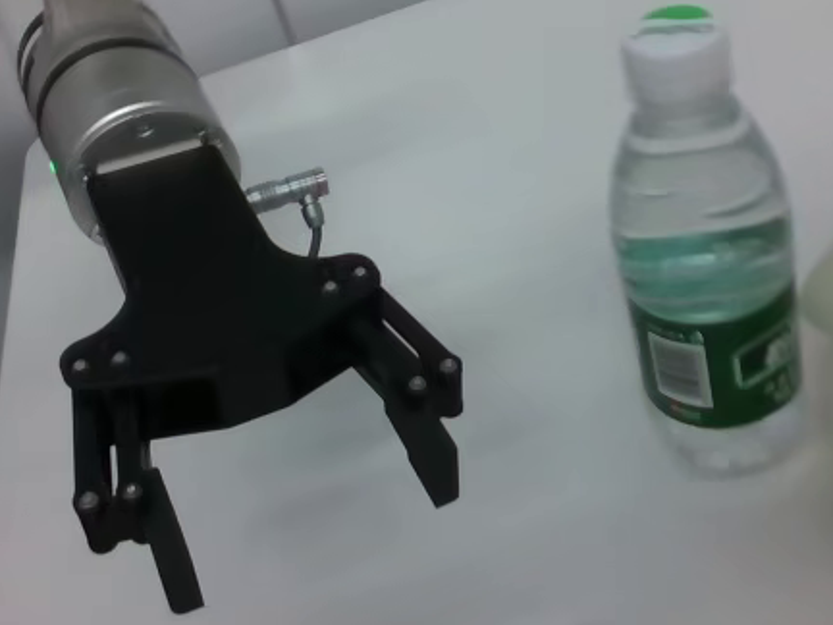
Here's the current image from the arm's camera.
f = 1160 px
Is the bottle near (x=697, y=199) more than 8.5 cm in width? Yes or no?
No
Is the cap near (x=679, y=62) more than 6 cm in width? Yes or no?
No
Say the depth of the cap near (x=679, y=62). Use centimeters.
34.4 cm
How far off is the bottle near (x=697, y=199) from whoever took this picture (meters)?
0.369 m
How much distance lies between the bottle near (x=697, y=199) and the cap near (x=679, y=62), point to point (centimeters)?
4.8 cm
